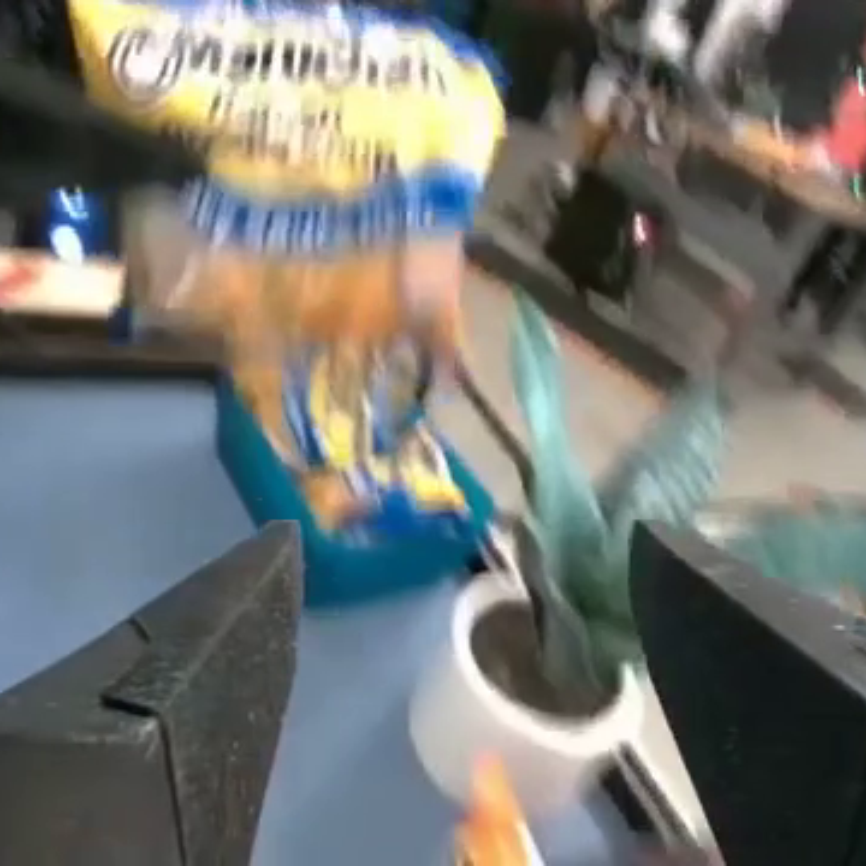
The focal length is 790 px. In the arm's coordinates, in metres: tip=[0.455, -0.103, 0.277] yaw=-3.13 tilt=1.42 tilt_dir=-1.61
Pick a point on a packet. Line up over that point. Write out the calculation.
Packet: at (333, 97)
Where the gripper would land: below the image
Offset right in the image ≈ -0.047 m
Offset up in the image ≈ 0.183 m
Image right, in the arm's axes = (cos(yaw), sin(yaw)) = (cos(-3.13), sin(-3.13)) = (-1.000, -0.012)
Image up, in the arm's axes = (-sin(yaw), cos(yaw)) = (0.012, -1.000)
Move = offset right × image right + offset up × image up = -0.047 × (-1.000, -0.012) + 0.183 × (0.012, -1.000) = (0.049, -0.182) m
New position = tip + move = (0.455, -0.103) + (0.049, -0.182) = (0.504, -0.285) m
Distance to move = √(0.049² + (-0.182)²) = 0.188 m
Already lined up (within 0.02 m)? 0.188 ≥ 0.02, so no
